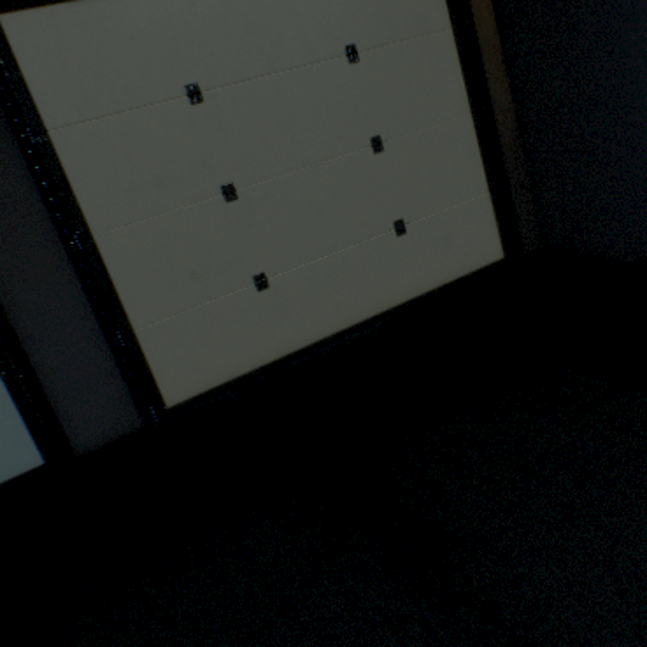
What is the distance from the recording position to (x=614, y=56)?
2576 millimetres

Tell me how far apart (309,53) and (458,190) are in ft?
4.03

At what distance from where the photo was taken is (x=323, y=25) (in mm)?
2903

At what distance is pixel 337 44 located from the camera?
2.95 metres

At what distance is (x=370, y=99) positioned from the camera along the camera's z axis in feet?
10.1

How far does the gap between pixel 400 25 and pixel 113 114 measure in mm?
1645

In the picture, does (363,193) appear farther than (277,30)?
Yes

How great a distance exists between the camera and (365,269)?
3.34m

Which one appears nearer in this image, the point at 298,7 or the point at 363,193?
the point at 298,7

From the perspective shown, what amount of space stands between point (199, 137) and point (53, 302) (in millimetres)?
1068

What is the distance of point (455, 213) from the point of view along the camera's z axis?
3448mm

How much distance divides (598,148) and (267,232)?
192cm

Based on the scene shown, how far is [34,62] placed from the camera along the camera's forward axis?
2.56 metres

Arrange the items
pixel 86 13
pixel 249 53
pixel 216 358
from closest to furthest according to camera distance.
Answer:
pixel 86 13, pixel 249 53, pixel 216 358

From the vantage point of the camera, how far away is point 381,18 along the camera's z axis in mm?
2990

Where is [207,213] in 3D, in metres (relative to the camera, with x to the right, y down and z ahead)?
(-0.59, -0.59, 2.97)

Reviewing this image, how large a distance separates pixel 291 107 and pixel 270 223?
639mm

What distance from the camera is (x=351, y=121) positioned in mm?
3088

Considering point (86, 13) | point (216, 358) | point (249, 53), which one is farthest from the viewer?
point (216, 358)

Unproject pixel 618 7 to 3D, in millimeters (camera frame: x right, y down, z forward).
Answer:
(1435, -1539, 2437)

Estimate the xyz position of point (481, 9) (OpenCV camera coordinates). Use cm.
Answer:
(98, -195, 319)

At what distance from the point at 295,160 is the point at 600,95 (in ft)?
5.56

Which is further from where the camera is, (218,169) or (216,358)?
(216,358)
